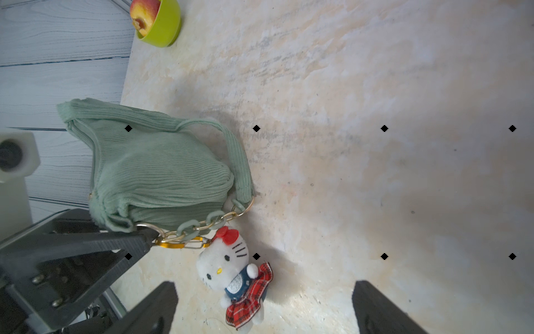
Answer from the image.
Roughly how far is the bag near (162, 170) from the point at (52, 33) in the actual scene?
58.2 centimetres

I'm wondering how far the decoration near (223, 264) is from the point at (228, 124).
17.0 centimetres

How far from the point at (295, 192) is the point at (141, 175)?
14.5 centimetres

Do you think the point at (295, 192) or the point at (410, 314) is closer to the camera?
the point at (410, 314)

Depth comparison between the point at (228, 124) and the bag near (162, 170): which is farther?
the point at (228, 124)

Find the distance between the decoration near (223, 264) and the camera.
17.5 centimetres

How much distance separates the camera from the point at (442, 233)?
12.7 centimetres

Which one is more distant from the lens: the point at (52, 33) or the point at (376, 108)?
the point at (52, 33)

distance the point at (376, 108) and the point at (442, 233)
9.9 centimetres

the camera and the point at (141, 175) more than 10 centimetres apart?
yes

